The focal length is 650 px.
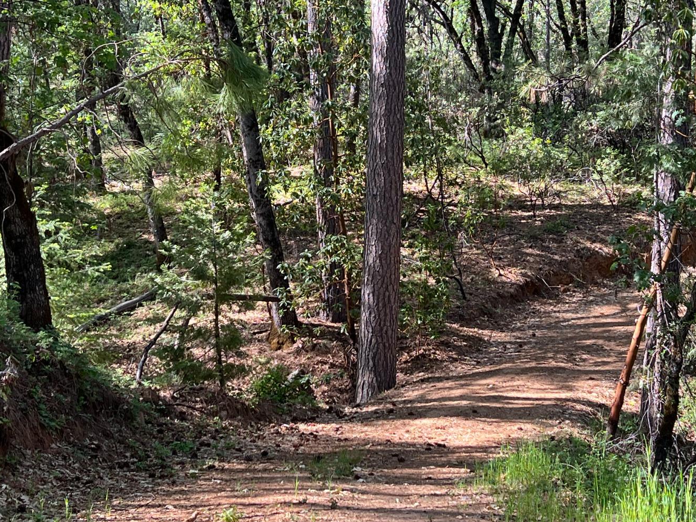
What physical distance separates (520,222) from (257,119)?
8.23m

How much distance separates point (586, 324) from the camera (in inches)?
463

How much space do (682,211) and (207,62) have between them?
4.64 m

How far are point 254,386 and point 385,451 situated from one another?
3035 millimetres

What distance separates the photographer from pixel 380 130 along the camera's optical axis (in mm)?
8311

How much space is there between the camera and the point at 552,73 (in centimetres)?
1420

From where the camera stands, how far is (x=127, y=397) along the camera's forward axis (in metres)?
6.80

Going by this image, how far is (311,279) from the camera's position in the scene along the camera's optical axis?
923 centimetres

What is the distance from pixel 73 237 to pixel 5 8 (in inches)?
322

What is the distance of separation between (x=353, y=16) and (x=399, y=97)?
1542mm

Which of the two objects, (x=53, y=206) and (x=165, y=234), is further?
(x=165, y=234)

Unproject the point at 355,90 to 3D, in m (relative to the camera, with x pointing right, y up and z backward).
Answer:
(0.13, 2.84, -10.97)

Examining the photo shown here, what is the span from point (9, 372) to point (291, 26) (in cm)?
610

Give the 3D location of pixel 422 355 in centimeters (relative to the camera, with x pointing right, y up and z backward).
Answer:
(117, -149, -1034)

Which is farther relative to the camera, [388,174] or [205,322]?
[205,322]

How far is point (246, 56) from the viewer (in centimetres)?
681

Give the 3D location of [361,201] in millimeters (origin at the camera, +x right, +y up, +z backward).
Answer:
(201, 914, -10069)

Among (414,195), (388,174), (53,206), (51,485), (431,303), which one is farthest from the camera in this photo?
(414,195)

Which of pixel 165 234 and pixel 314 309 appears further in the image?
pixel 165 234

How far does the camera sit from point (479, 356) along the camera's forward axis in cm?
1051

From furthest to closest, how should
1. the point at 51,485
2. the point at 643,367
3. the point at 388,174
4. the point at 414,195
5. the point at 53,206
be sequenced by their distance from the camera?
the point at 414,195 → the point at 53,206 → the point at 388,174 → the point at 643,367 → the point at 51,485

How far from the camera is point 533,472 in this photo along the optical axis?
5.13 metres

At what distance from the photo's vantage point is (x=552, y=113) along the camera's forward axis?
18720mm
